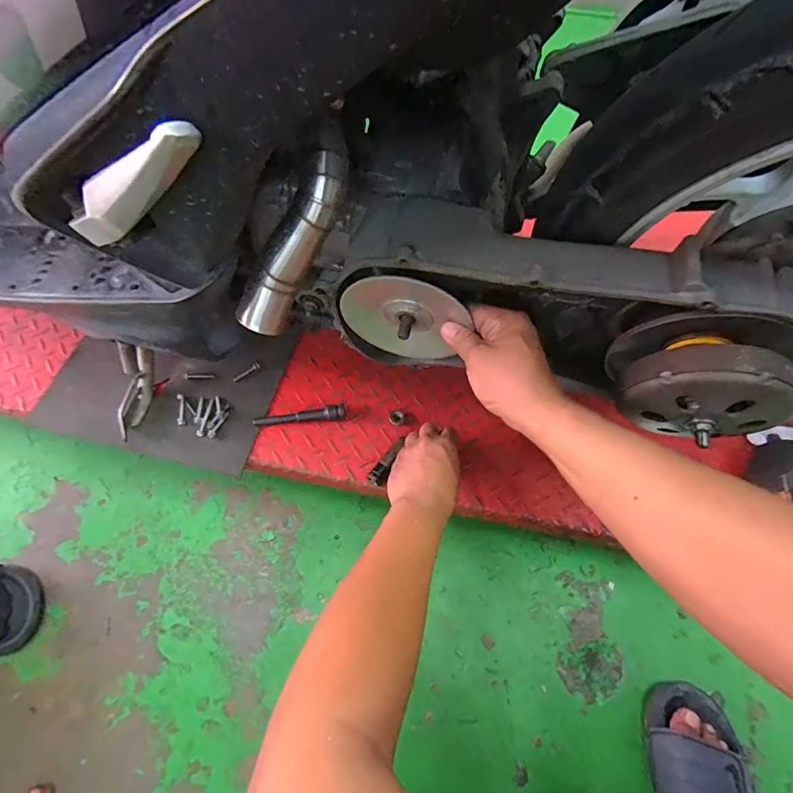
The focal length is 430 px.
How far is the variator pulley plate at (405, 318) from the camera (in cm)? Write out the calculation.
Edge pixels: (347, 287), (472, 329)
Real size ~ 13.2 cm
Size in the image = sqrt((472 - 347)**2 + (329 - 287)**2) = 132 px
Distance = focal length * real size / size in the image = 430 * 13.2 / 132 = 43.0 cm
